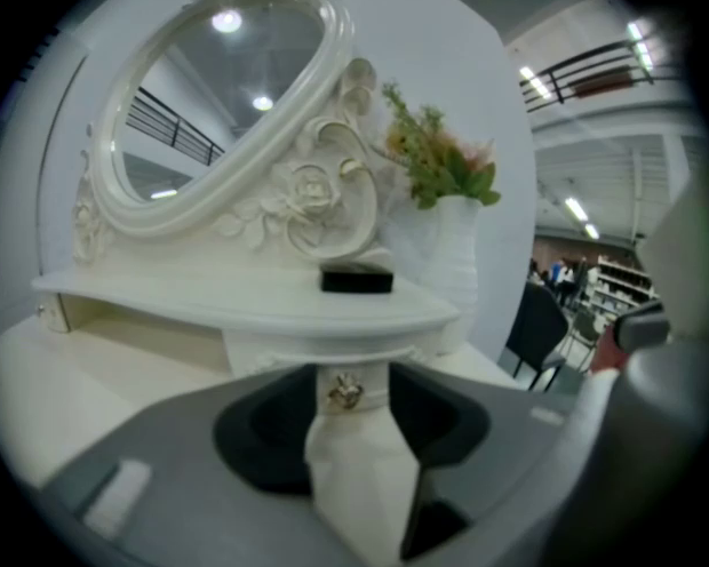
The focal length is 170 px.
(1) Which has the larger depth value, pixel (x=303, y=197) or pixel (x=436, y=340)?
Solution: pixel (x=303, y=197)
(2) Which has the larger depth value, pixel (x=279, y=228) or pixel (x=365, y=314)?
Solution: pixel (x=279, y=228)
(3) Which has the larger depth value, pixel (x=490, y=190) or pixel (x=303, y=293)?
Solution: pixel (x=490, y=190)
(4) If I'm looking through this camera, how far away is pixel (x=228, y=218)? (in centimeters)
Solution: 18.0 cm
